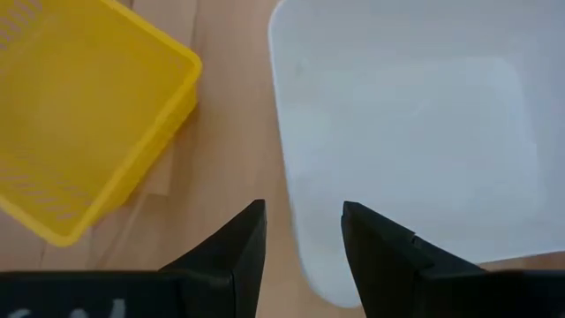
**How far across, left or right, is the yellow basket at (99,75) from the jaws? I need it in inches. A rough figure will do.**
Left 5in.

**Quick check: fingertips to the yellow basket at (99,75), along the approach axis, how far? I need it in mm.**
111mm.

